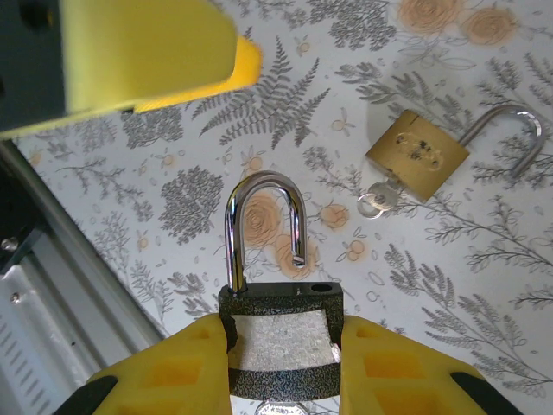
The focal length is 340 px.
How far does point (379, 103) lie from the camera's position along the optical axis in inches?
9.24

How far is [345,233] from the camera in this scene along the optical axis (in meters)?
0.23

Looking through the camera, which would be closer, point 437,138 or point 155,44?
point 155,44

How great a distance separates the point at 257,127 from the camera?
10.36 inches

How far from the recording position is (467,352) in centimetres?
19.0

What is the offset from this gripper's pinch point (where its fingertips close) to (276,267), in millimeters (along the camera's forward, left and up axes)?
(143, 3, -7)

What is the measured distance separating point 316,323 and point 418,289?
0.473 feet

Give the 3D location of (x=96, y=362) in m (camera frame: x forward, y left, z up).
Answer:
(0.270, 0.148, -0.126)

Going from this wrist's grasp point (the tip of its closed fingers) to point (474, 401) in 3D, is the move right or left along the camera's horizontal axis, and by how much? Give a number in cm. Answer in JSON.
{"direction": "right", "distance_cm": 3.1}

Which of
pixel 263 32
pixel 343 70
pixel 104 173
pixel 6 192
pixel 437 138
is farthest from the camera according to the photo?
pixel 6 192

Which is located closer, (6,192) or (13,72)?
(13,72)

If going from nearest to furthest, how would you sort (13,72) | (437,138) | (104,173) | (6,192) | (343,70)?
(13,72) → (437,138) → (343,70) → (104,173) → (6,192)

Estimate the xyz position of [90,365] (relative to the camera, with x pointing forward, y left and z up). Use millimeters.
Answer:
(271, 153, -128)

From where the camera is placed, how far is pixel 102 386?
0.198 feet

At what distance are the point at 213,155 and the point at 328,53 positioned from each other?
119 mm

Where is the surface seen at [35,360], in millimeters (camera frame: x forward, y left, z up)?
(290, 211, -134)

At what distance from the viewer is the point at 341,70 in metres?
0.25

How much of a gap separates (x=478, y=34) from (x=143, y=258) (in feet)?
0.97

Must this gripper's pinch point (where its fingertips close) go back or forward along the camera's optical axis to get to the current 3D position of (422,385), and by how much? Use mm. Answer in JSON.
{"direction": "back", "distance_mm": 33}

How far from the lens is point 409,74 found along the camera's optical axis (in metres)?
0.23

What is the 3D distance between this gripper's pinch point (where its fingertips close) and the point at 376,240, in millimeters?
140

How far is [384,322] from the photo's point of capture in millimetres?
207

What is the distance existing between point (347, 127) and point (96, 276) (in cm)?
24.1

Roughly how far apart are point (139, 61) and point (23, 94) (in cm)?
2.3

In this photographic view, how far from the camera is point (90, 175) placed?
12.29 inches
